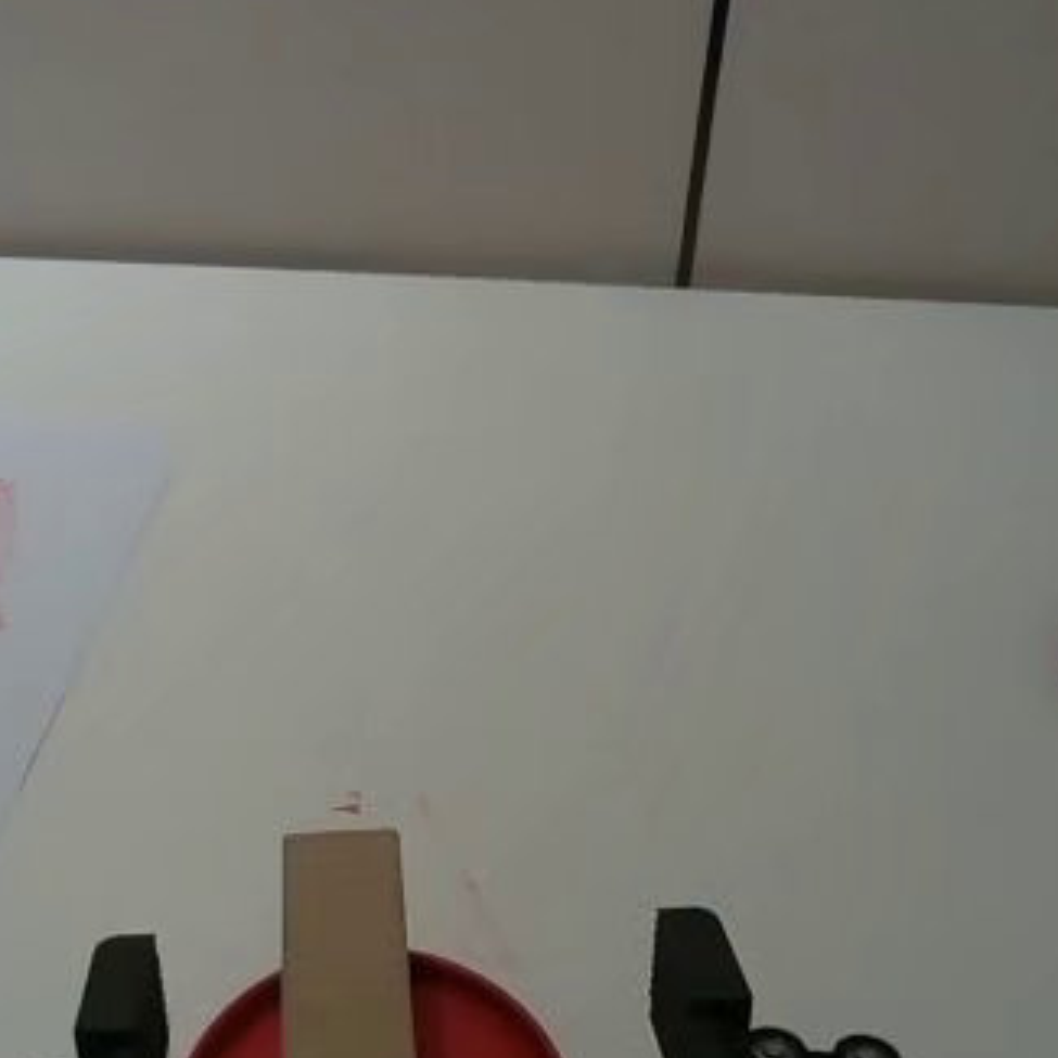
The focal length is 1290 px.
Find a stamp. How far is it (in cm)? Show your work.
Position in the image: (349, 1014)
Opposite edges: (285, 1020), (412, 1012)
Apparent span = √((412 − 285)² + (1020 − 1012)²) = 127 px
True span ≈ 1.7 cm
Depth = focal length × true span / apparent span = 1290 × 1.7 / 127 = 17.3 cm
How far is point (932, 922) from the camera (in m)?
0.235
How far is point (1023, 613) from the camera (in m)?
0.286
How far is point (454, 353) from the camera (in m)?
0.361
